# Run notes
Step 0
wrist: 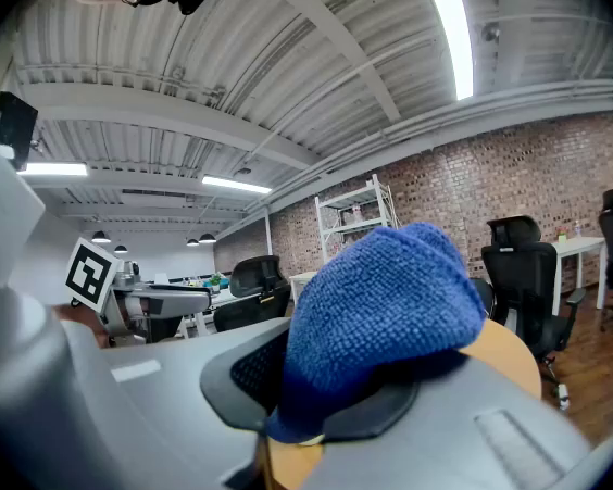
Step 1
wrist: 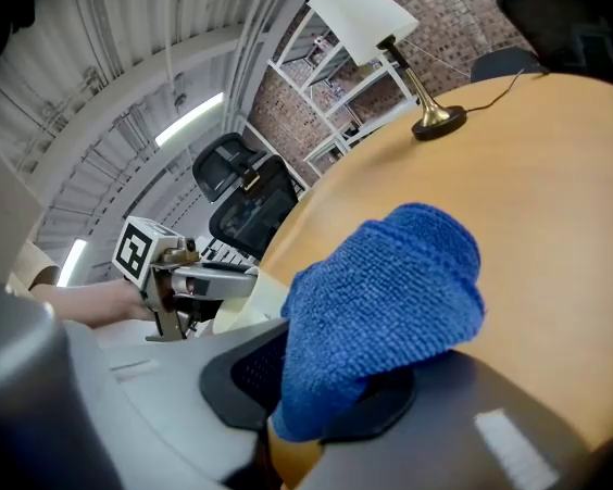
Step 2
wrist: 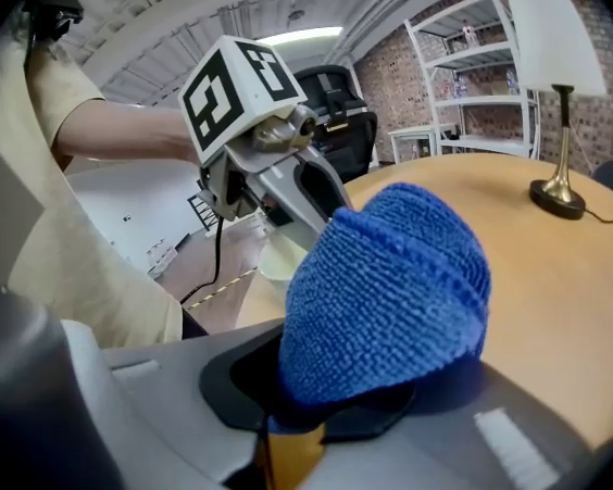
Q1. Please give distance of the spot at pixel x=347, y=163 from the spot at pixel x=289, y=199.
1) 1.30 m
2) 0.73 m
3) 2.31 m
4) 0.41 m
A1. 2)

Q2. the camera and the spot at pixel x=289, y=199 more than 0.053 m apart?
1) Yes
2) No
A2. 1)

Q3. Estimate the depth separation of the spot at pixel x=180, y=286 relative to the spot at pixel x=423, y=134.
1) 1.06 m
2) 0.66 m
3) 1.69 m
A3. 2)

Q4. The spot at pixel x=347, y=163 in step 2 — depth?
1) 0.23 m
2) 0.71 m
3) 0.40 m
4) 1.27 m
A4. 2)

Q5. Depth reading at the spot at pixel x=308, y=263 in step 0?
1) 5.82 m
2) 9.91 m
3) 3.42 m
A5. 3)

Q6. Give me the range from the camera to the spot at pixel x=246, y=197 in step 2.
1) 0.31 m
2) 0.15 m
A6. 2)

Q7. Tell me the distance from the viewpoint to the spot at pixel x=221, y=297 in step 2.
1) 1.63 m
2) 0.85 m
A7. 1)

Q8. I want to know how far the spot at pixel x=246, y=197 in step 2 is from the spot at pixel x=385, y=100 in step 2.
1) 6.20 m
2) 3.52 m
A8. 2)

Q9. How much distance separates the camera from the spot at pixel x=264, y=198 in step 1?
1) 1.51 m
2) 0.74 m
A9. 2)

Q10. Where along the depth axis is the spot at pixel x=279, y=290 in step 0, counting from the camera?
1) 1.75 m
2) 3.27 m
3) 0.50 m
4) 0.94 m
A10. 4)

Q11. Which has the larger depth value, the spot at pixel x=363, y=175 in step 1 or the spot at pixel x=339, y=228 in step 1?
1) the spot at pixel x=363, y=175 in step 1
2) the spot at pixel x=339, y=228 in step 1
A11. 1)

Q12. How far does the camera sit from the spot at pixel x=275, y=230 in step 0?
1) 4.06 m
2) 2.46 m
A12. 1)

